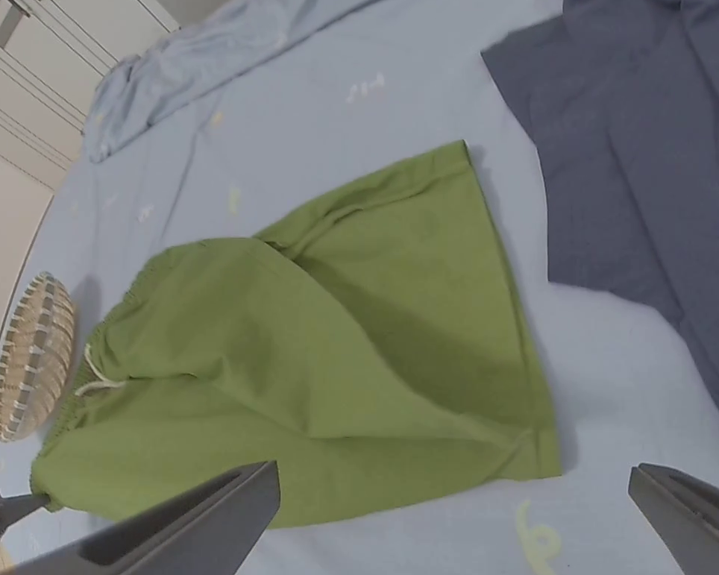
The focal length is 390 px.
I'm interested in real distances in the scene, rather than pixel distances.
Measured point to point, point x=166, y=471 and point x=309, y=414 are 6.2 in apart.
Measured from the camera, the farther of point x=378, y=248 and point x=309, y=414 is point x=378, y=248.
The depth of point x=332, y=286 is 11.8 in.
The vector from point x=104, y=389 to point x=372, y=42 has a length of 21.0 in.
The segment joining point x=378, y=248 and point x=251, y=283 has a length of 4.3 in.
